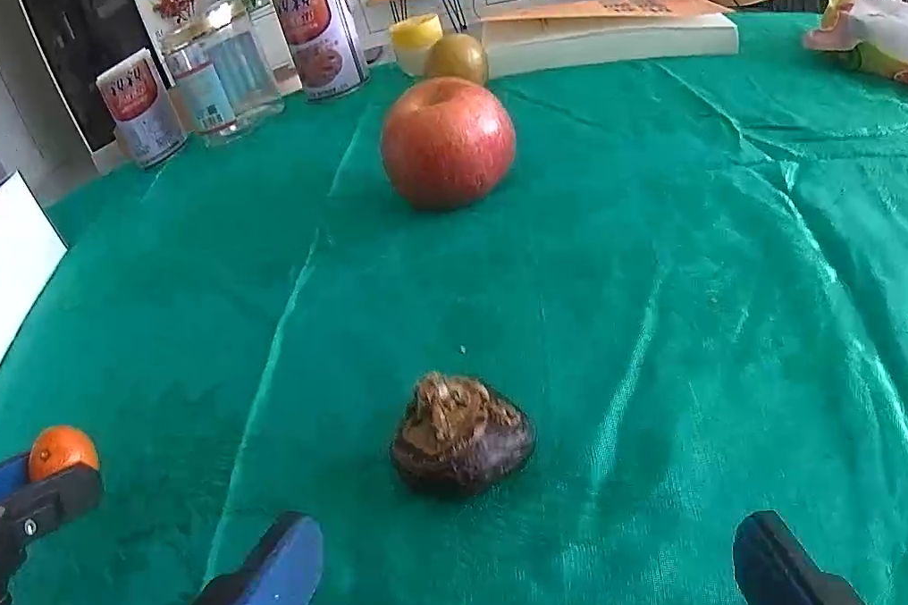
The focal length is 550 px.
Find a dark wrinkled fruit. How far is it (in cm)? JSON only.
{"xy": [464, 438], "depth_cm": 14.7}
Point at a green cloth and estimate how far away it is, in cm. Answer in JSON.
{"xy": [856, 305], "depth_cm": 18.4}
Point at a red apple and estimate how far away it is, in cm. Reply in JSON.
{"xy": [449, 139], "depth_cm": 23.4}
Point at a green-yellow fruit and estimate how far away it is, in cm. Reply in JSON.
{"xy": [459, 54], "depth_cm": 33.9}
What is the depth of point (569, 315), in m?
0.204
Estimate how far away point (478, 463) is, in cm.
14.5
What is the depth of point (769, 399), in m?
0.165
